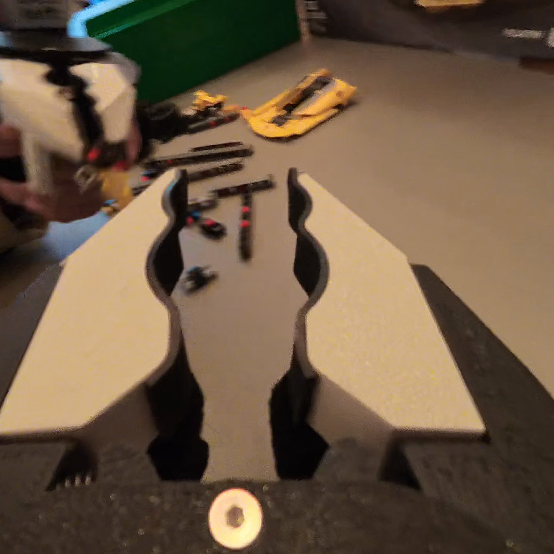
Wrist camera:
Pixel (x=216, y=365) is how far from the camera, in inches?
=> 9.2in
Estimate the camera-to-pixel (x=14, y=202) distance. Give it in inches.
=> 10.8in
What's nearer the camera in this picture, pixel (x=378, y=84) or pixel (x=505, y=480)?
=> pixel (x=505, y=480)
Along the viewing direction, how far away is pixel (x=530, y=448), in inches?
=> 2.6in
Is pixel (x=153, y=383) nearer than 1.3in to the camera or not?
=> no
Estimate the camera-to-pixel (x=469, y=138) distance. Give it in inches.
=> 12.3in
